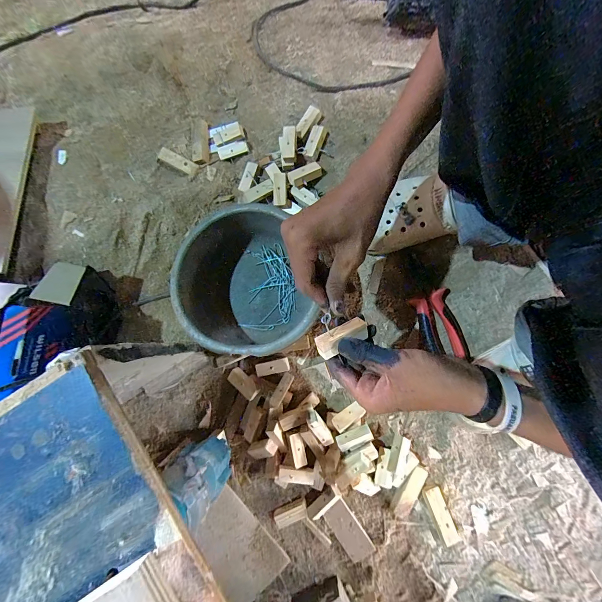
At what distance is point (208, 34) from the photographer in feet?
1.796

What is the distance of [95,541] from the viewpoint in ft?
0.760

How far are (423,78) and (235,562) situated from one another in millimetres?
680

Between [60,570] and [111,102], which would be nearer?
[60,570]

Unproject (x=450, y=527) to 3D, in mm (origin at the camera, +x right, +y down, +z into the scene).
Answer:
(214, 325, 434)

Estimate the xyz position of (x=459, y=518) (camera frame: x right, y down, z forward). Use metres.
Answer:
(0.233, 0.318, 0.443)

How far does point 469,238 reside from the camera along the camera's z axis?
15.24 inches

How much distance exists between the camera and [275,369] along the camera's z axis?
47.6cm

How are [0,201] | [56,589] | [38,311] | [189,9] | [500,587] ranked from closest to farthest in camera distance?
1. [56,589]
2. [38,311]
3. [500,587]
4. [0,201]
5. [189,9]

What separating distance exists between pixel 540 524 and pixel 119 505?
55.5cm

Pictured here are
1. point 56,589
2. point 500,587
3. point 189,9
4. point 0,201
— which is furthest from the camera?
point 189,9

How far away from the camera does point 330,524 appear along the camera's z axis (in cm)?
45.5

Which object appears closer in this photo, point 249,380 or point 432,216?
point 432,216

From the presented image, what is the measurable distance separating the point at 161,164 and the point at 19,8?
0.476 meters

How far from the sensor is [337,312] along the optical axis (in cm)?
29.7

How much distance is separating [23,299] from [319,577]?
59.6 cm

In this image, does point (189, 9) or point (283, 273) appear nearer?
point (283, 273)

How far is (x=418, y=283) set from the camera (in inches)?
18.80

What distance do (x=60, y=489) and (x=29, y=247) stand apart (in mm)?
466

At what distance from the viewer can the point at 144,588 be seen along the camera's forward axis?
7.76 inches

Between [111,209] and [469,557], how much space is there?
79.0cm

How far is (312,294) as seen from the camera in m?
0.289

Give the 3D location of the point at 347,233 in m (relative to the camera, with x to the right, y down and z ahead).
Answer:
(0.042, -0.061, 0.273)
